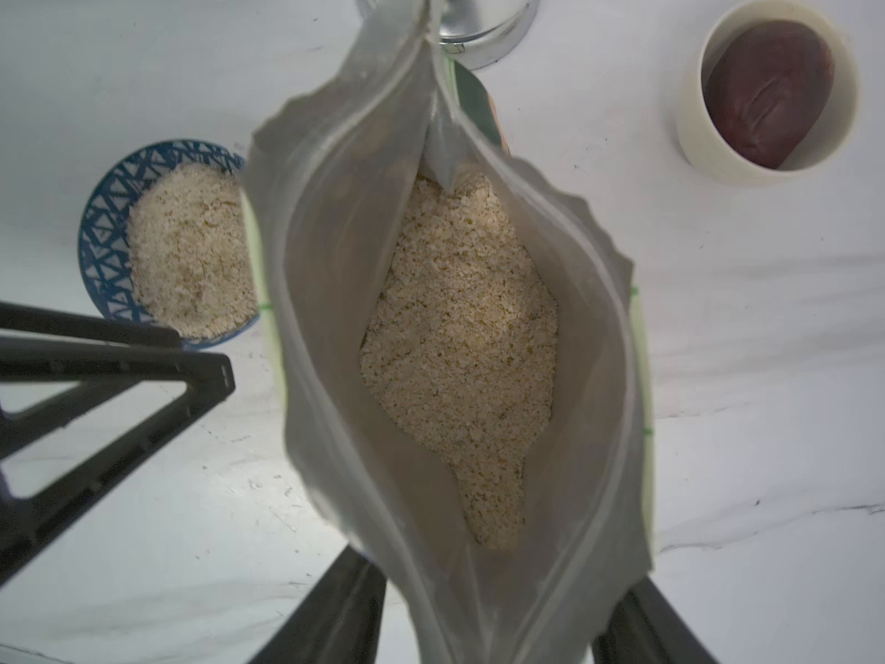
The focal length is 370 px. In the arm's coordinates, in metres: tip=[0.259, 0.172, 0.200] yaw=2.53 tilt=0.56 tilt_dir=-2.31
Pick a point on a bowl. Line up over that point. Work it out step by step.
Bowl: pixel (133, 174)
Going straight down, the gripper lands at: (468, 429)
Gap right in the picture ≈ -0.201 m
Gap up in the picture ≈ 0.147 m
Picture right, in the arm's axes = (cos(yaw), sin(yaw)) = (cos(2.53), sin(2.53)) = (-0.819, 0.574)
Picture up, in the arm's axes = (-sin(yaw), cos(yaw)) = (-0.574, -0.819)
Move = gap right × picture right + gap up × picture up = -0.201 × (-0.819, 0.574) + 0.147 × (-0.574, -0.819) = (0.080, -0.236) m
Target = tip + move = (0.259, 0.172) + (0.080, -0.236) = (0.339, -0.064) m
Distance to move = √(0.080² + (-0.236)²) = 0.249 m
Lined up to begin with (within 0.02 m)? 0.249 ≥ 0.02, so no
